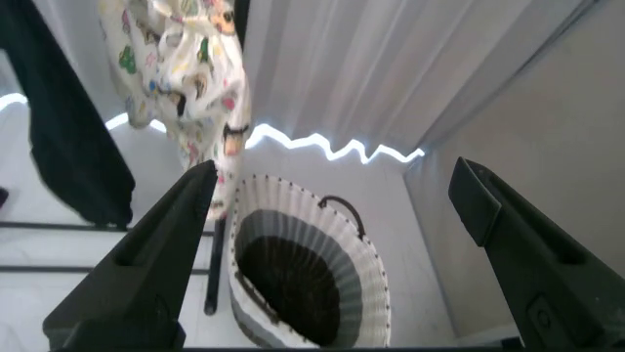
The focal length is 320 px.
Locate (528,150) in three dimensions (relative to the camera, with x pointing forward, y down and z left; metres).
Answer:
(1.097, -0.090, -0.767)

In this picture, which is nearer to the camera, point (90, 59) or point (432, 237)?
point (90, 59)

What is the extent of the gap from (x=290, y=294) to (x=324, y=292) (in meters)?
0.125

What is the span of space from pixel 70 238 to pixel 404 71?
1338 mm

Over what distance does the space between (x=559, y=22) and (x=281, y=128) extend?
112.6 centimetres

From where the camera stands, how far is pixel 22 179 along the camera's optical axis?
1.103m

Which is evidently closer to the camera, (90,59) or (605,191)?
(605,191)

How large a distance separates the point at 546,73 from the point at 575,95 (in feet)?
0.444

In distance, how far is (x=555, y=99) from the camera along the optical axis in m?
1.039

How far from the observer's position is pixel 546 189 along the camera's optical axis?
40.43 inches

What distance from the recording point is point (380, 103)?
4.483ft

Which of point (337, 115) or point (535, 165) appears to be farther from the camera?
point (337, 115)

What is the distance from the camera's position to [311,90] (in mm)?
1316

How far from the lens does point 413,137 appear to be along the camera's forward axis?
1556 mm

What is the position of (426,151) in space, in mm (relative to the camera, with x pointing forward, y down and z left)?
(1555, -122, -570)

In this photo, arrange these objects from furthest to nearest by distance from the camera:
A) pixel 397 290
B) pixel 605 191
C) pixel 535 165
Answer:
pixel 397 290 → pixel 535 165 → pixel 605 191

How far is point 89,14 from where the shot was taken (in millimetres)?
980

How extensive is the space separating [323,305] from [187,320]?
1.465 ft

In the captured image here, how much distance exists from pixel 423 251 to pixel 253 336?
83.9 cm

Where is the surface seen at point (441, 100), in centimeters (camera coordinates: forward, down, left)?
(136.4, -32.8, -56.9)

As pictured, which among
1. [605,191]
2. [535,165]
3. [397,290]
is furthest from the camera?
[397,290]

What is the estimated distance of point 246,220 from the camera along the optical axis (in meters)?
0.922

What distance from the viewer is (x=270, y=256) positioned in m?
1.077
